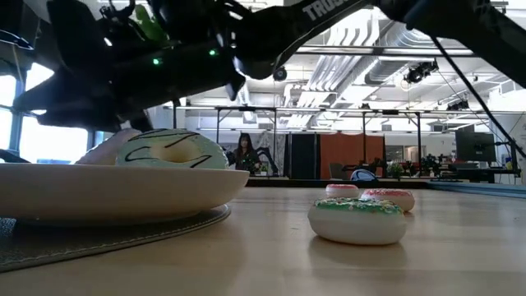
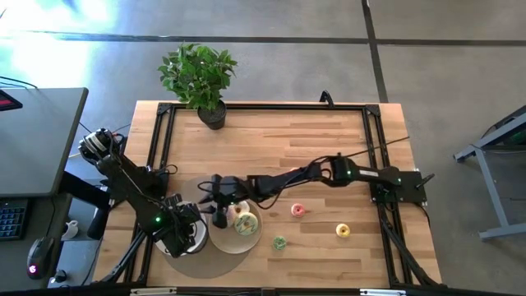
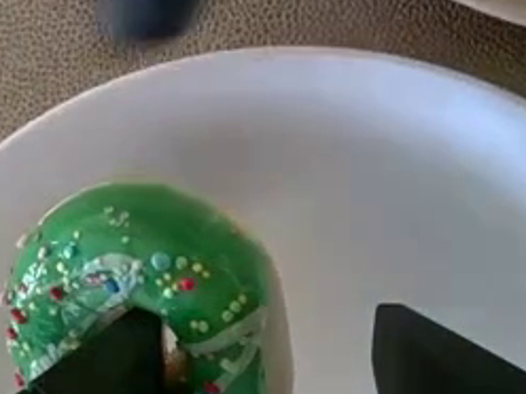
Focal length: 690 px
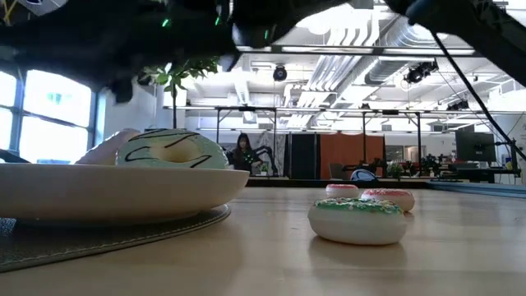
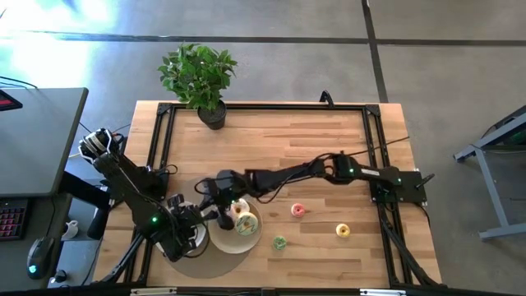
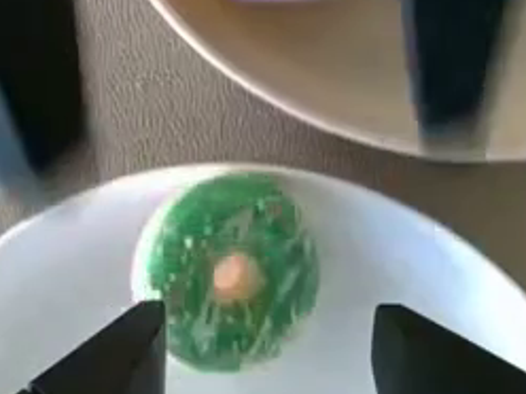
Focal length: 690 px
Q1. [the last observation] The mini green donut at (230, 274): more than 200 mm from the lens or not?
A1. nope

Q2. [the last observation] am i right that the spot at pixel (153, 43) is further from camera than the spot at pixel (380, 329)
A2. yep

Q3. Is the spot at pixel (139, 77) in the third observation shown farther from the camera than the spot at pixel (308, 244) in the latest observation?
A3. nope

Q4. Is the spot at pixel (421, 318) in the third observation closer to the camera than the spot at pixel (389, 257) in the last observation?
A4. yep

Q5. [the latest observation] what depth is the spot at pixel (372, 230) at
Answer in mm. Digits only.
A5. 175

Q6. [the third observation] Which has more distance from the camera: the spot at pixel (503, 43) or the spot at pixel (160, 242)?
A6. spot at pixel (503, 43)

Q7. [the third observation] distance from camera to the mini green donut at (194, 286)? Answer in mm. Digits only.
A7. 96

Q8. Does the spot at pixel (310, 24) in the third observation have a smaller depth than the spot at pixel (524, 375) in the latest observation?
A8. nope

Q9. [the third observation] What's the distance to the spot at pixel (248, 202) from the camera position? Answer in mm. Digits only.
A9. 148

